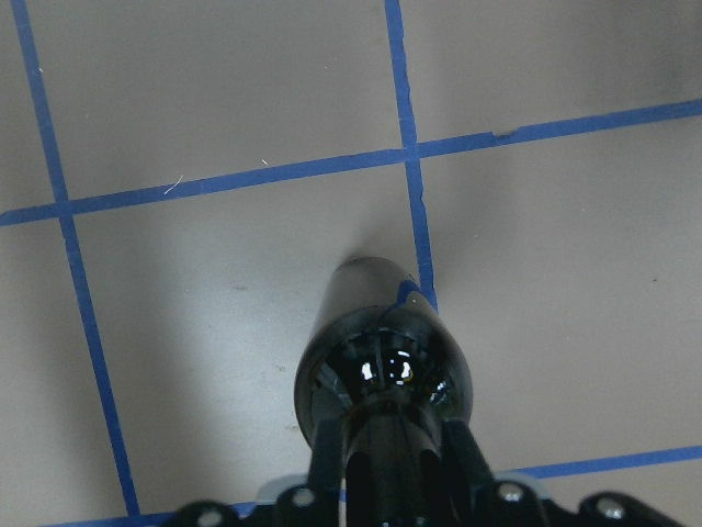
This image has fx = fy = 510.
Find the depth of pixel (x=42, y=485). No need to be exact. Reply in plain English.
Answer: Pixel (x=42, y=485) appears at a camera distance of 384 mm.
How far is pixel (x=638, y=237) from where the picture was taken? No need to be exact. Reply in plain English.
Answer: In this image, the depth of pixel (x=638, y=237) is roughly 338 mm.
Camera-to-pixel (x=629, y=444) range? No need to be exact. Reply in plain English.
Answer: From the viewpoint of this photo, pixel (x=629, y=444) is 361 mm away.
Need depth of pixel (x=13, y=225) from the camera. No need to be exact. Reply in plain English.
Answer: Pixel (x=13, y=225) sits 353 mm from the camera.
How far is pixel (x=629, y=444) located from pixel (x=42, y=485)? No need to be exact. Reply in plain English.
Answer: As the crow flies, pixel (x=629, y=444) to pixel (x=42, y=485) is 437 mm.
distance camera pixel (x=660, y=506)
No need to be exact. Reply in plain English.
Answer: The depth at pixel (x=660, y=506) is 368 mm.
